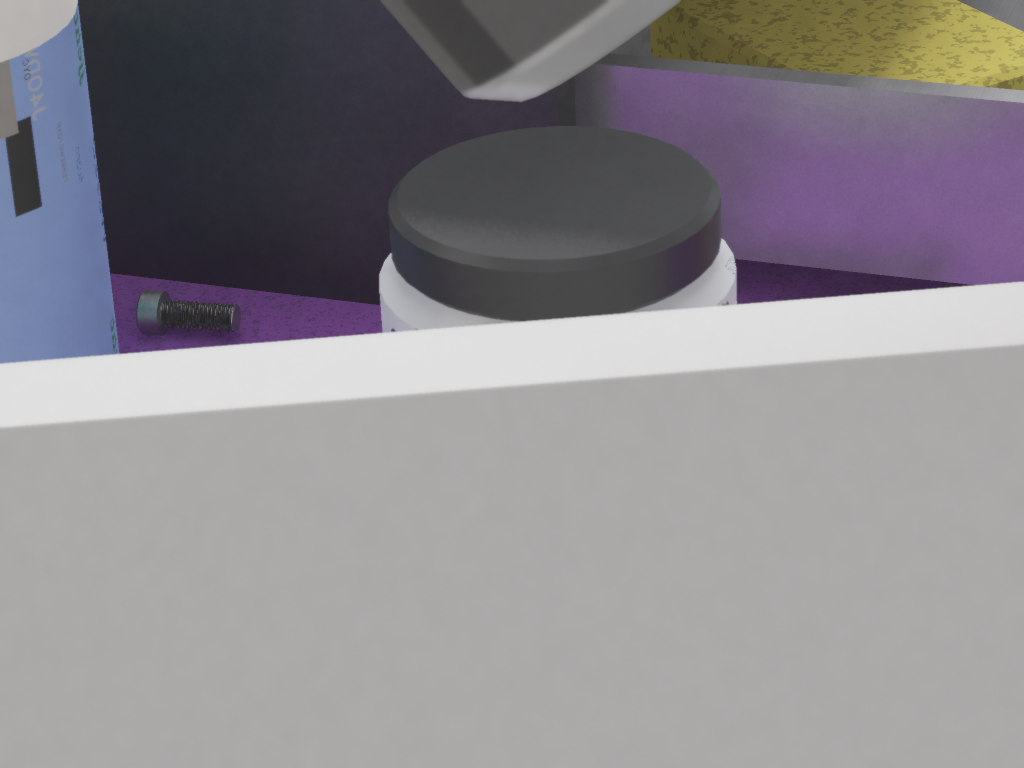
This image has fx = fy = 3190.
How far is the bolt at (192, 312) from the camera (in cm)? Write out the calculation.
True size ≈ 2.9 cm
Endpoints: (136, 312), (240, 312)
Apparent size = 240 − 136 = 104 px
Depth = focal length × true size / apparent size = 3190 × 2.9 / 104 = 89.0 cm
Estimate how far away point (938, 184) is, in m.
0.852
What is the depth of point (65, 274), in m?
0.709
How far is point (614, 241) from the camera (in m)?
0.678
